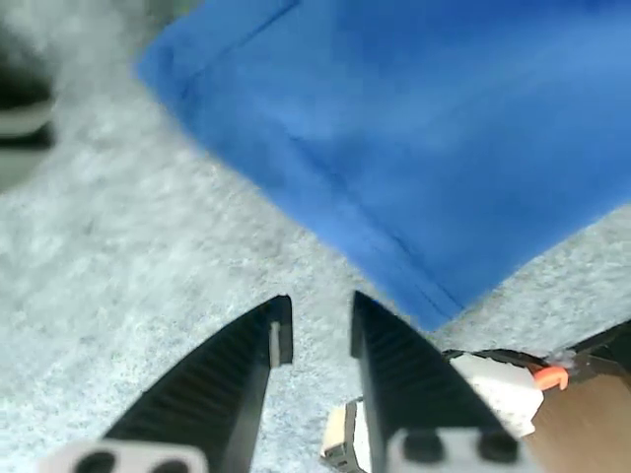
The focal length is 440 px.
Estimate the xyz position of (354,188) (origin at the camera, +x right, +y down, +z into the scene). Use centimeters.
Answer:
(1.4, -1.7, 15.2)

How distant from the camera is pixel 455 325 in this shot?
0.21 metres

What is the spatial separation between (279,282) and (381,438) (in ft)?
0.33

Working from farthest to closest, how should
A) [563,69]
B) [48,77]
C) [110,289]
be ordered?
1. [110,289]
2. [563,69]
3. [48,77]

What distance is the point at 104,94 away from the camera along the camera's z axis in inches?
4.77

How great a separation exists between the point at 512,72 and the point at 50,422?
0.24 meters

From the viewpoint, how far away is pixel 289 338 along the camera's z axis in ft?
0.41

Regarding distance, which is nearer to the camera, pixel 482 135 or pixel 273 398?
pixel 482 135

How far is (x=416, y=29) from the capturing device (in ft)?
0.40

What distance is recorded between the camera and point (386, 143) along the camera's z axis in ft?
0.47

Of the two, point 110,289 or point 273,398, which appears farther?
point 273,398

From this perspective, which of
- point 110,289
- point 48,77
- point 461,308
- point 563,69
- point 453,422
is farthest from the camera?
point 461,308

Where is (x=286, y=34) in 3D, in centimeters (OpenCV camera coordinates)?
(-0.7, -5.3, 11.7)

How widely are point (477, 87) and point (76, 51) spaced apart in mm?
112

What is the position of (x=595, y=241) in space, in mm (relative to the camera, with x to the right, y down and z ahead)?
(125, 2, 197)

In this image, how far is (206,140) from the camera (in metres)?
0.13

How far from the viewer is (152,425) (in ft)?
0.27

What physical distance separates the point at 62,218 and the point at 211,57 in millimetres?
72

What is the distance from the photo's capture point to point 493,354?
23.8cm

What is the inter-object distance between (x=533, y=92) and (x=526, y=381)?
16.6 cm

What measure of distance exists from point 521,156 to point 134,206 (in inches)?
5.16

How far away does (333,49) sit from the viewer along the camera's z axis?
0.399ft
